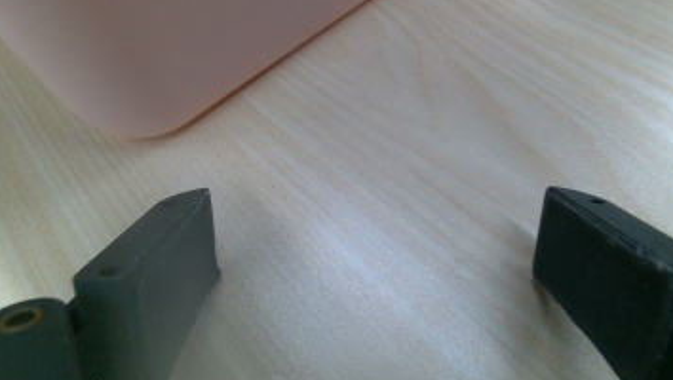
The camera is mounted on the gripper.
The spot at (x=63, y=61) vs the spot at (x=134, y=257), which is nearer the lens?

spot at (x=134, y=257)

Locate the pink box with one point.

(x=166, y=37)

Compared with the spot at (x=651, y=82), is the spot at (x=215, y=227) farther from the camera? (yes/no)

no

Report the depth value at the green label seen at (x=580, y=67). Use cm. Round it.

not in the image

